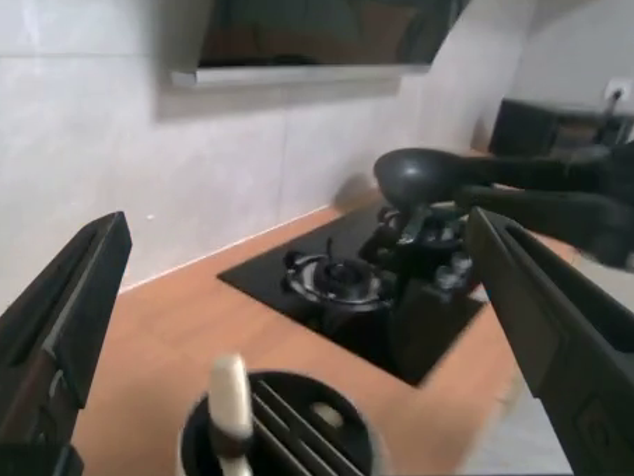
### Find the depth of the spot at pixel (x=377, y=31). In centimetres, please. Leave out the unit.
102.2

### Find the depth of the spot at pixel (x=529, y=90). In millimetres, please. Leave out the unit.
2146

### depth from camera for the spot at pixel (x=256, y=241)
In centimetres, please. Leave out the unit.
110.4

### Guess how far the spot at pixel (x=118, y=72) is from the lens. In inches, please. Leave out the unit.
27.6

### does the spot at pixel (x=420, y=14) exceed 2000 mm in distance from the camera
no

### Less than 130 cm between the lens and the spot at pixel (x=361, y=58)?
yes

